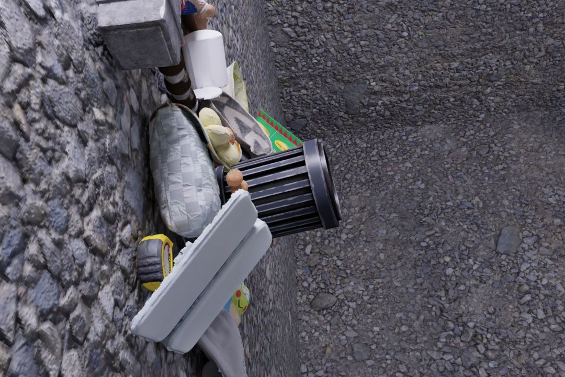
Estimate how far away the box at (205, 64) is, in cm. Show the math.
Edge pixels: (200, 30), (209, 99)
Physical size ≈ 12.2 cm
Size in the image = sqrt((209 - 200)^2 + (99 - 30)^2) = 70 px
Focal length ≈ 480 px
Distance = focal length * physical size / size in the image = 480 * 12.2 / 70 = 83.7 cm
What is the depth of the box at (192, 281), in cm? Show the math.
Edge pixels: (247, 191), (137, 336)
Physical size ≈ 22.9 cm
Size in the image = sqrt((247 - 137)^2 + (336 - 191)^2) = 182 px
Distance = focal length * physical size / size in the image = 480 * 22.9 / 182 = 60.4 cm
